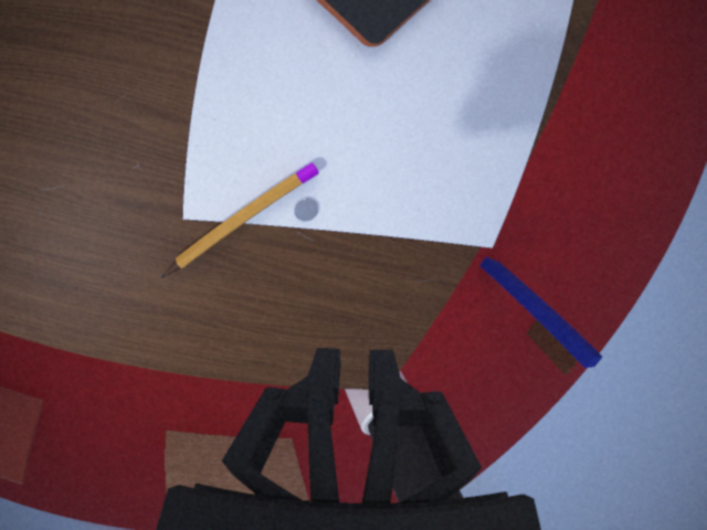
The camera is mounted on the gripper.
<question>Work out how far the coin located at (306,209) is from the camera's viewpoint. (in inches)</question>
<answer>9.9</answer>
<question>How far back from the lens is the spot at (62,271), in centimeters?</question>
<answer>20.3</answer>
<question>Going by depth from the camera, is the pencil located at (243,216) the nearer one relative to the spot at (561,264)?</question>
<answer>Yes.</answer>
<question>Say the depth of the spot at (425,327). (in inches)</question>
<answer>14.9</answer>
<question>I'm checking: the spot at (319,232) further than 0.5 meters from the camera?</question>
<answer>No.</answer>
